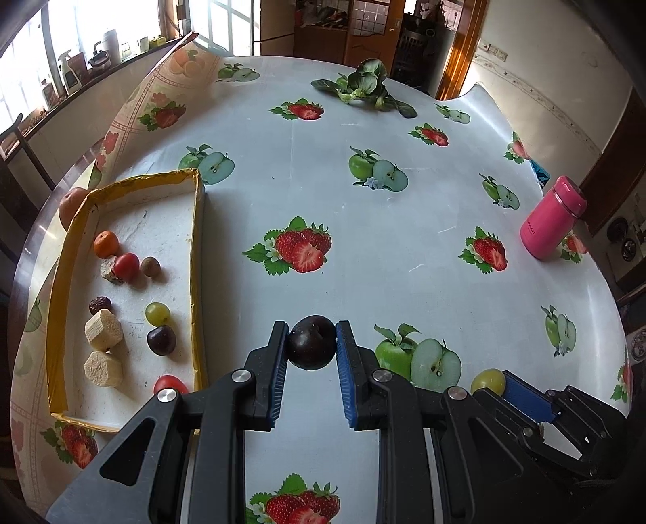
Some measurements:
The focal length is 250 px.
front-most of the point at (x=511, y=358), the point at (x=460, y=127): point at (x=511, y=358)
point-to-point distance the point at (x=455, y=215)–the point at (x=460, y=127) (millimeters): 306
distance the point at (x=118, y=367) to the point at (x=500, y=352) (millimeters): 395
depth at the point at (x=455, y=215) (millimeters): 307
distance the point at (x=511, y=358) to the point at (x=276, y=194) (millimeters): 349
